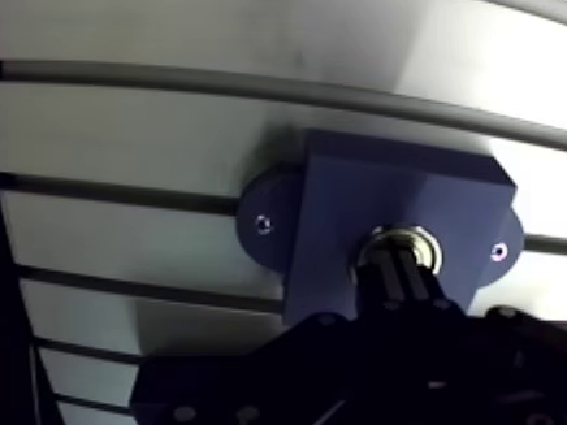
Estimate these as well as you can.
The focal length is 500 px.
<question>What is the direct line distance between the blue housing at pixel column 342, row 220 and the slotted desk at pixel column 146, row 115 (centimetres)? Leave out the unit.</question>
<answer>8.1</answer>
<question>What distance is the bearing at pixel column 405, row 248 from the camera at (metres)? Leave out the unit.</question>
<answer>0.171</answer>
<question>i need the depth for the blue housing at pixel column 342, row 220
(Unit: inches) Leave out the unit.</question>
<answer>6.7</answer>
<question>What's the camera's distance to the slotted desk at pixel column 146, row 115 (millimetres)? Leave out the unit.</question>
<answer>178</answer>
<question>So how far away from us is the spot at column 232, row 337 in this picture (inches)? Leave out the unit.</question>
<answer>9.3</answer>
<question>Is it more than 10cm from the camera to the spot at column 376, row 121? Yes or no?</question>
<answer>yes</answer>
